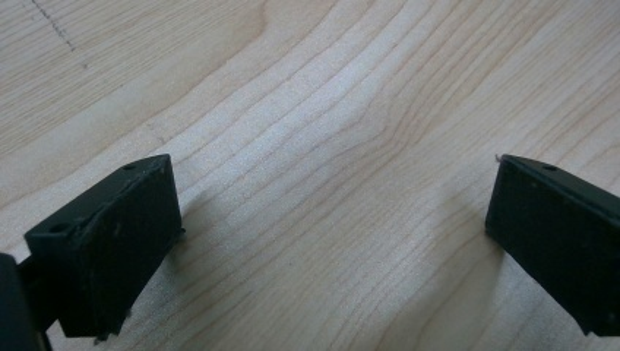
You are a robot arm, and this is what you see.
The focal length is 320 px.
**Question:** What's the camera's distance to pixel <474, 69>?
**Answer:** 136 mm

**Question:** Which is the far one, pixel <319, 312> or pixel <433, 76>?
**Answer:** pixel <433, 76>

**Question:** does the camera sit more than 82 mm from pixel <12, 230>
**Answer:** yes

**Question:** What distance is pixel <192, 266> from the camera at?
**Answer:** 106 mm

